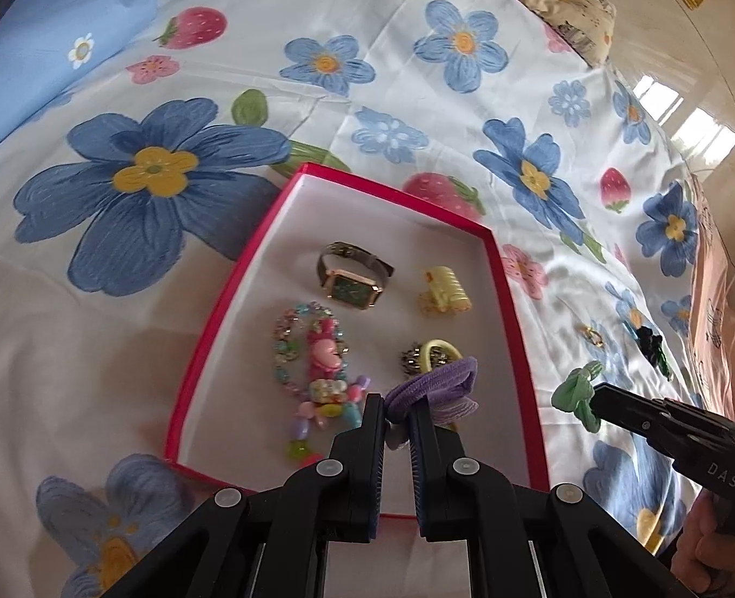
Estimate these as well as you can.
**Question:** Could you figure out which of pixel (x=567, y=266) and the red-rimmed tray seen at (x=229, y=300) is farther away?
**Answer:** pixel (x=567, y=266)

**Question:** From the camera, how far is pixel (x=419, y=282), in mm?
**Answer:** 283

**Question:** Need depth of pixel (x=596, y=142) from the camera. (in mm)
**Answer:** 545

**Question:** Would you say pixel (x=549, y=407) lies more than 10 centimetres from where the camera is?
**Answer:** yes

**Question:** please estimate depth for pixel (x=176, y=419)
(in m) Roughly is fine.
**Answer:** 0.13

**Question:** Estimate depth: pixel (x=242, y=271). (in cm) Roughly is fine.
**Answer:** 20

